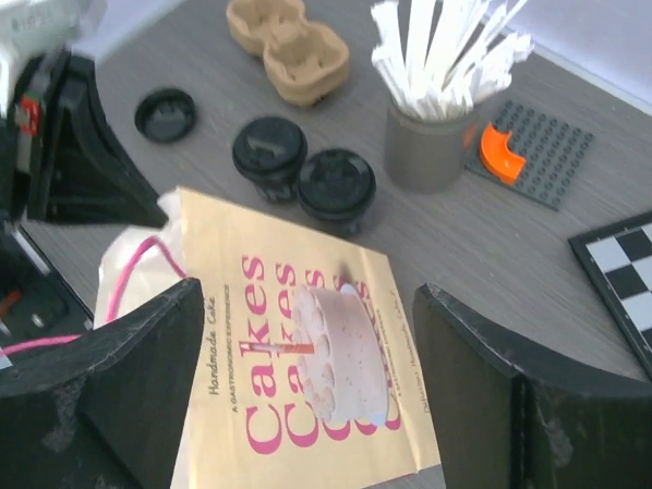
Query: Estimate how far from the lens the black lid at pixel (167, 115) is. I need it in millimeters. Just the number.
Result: 705
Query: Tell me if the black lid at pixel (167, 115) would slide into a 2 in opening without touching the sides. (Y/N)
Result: N
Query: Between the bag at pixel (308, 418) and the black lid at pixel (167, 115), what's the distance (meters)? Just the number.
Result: 0.531
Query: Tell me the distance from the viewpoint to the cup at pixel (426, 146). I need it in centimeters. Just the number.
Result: 51.8
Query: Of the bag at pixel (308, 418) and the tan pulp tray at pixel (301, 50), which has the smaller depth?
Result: bag
